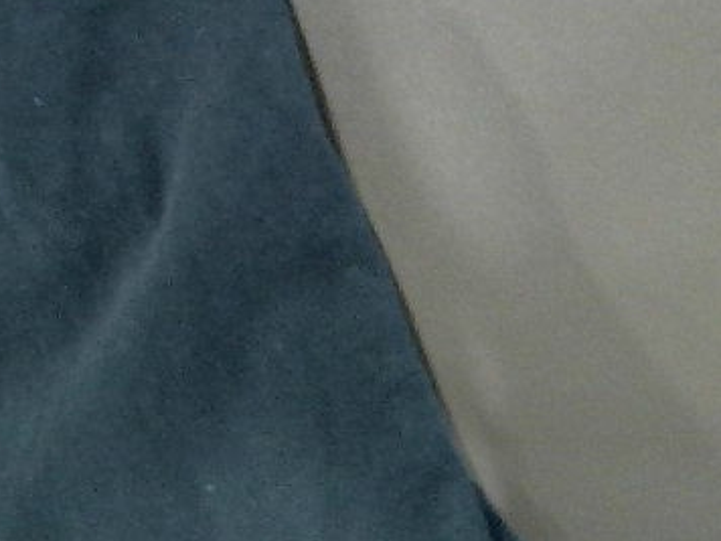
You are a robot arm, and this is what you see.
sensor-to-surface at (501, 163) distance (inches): 6.9
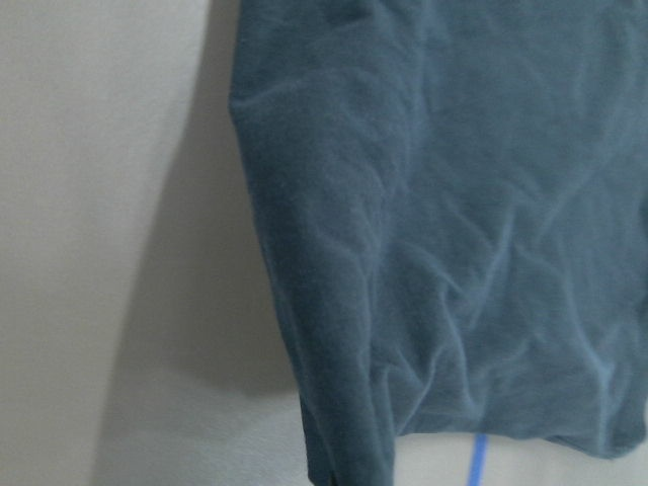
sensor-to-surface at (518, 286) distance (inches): 9.6
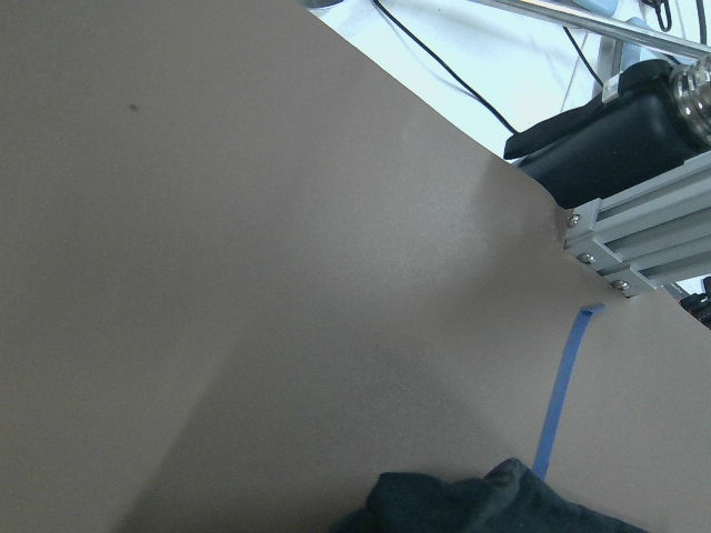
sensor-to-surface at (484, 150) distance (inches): 13.0
